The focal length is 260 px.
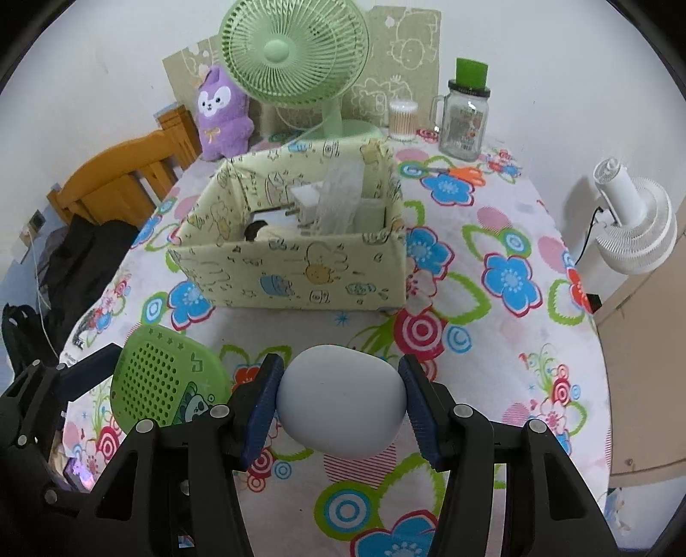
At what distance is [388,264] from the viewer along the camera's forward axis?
184 millimetres

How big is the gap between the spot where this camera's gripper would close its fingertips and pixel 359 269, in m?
0.082

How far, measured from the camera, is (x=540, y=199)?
32.8 cm

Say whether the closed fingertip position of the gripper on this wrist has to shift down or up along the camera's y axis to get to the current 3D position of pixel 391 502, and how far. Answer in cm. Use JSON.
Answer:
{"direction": "down", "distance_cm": 13.0}

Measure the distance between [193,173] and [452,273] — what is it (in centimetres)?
54.6

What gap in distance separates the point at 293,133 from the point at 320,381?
572 mm

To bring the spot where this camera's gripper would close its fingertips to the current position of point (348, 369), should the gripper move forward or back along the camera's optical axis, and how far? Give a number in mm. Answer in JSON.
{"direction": "back", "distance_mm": 24}

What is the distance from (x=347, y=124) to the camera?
44.7cm

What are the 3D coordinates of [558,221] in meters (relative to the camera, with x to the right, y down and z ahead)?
(0.677, -0.223, 0.594)

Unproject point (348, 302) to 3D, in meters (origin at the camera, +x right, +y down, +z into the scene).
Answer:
(0.007, 0.008, 0.233)

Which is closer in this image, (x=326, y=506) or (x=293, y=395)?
(x=293, y=395)

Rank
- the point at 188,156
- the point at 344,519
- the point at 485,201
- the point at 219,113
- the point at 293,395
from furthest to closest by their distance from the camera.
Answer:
1. the point at 188,156
2. the point at 219,113
3. the point at 485,201
4. the point at 344,519
5. the point at 293,395

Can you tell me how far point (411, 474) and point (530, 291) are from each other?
228 millimetres

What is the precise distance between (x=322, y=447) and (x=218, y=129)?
56.0 centimetres

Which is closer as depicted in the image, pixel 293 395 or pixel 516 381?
pixel 293 395

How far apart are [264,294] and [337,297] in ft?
0.218

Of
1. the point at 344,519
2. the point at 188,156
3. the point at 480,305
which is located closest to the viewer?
the point at 344,519

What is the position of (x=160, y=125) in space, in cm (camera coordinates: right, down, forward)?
(-43.7, -40.7, 42.9)

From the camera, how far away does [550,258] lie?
0.867ft

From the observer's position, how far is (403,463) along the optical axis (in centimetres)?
17.6

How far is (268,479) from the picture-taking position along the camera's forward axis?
0.176 metres

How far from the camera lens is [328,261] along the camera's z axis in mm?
185

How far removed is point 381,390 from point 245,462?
0.192 ft

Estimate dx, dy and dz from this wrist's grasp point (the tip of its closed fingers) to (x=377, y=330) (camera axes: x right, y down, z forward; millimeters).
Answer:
(32, -2, 113)

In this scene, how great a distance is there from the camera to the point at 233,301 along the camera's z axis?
0.824 ft

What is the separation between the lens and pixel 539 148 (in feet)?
1.427

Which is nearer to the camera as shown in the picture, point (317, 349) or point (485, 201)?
point (317, 349)
